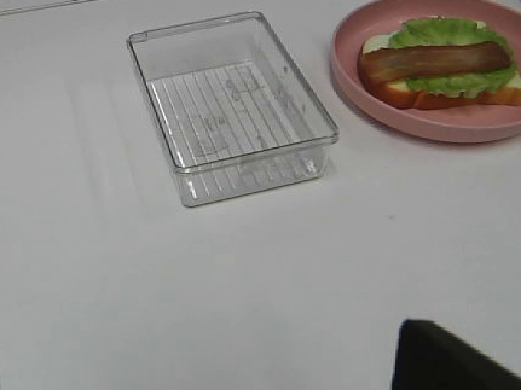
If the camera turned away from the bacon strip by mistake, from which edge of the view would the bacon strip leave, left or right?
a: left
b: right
b
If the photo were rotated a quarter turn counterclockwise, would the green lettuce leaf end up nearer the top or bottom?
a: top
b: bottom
a
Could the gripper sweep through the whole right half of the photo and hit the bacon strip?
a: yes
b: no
a
